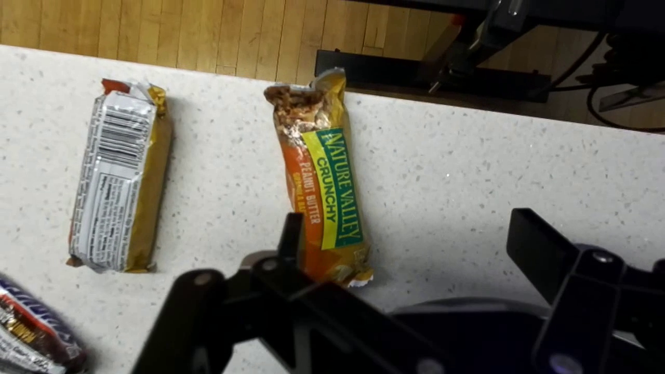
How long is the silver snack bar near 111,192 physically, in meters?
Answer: 0.111 meters
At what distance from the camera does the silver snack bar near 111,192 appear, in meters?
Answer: 0.215 meters
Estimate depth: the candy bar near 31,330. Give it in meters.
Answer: 0.233 meters
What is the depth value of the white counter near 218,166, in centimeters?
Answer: 23.8 centimeters
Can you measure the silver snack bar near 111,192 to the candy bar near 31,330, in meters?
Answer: 0.105 meters
